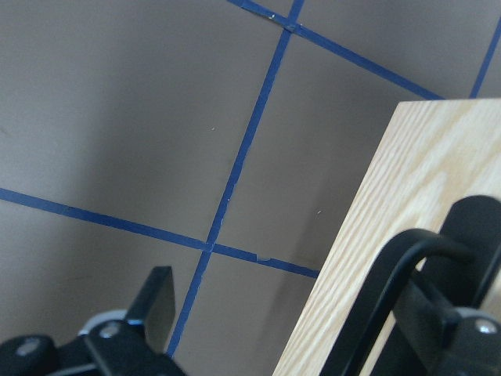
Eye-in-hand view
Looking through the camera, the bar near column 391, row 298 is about 13.4 cm away.
